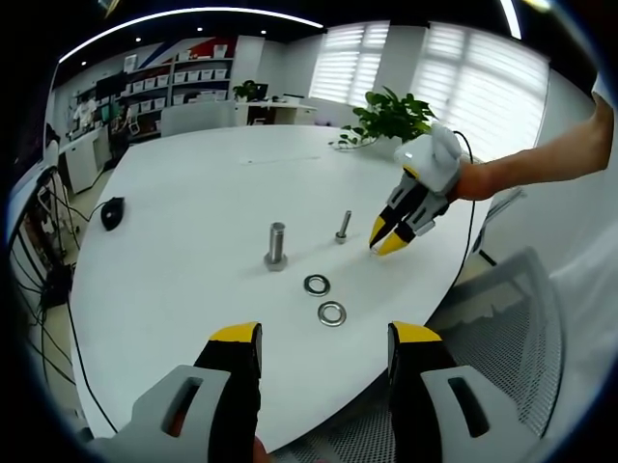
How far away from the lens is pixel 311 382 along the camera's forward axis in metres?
0.172

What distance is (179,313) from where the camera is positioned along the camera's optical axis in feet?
0.630

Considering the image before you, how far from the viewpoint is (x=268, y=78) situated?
373.4cm

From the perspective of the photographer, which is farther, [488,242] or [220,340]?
[488,242]

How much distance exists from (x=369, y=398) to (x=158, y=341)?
24.1cm

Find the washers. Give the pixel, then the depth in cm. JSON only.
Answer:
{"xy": [333, 313], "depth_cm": 24.5}

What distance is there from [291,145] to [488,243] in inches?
97.44

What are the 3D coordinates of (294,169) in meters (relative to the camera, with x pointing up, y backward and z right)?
(0.197, -0.574, -0.071)

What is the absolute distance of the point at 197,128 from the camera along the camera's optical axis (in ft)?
2.769

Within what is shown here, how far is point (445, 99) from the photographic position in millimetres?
1830

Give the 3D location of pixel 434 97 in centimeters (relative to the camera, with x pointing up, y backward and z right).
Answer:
(185.4, -194.0, 154.4)

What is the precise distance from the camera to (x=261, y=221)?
35.8 cm

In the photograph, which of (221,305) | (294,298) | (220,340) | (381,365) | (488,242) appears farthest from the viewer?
(488,242)

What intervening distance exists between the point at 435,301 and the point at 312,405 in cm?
24.5

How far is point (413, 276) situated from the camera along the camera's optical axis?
1.053 ft

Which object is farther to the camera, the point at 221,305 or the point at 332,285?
the point at 332,285

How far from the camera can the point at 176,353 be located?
15.5 cm

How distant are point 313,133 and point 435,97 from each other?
7.224 ft
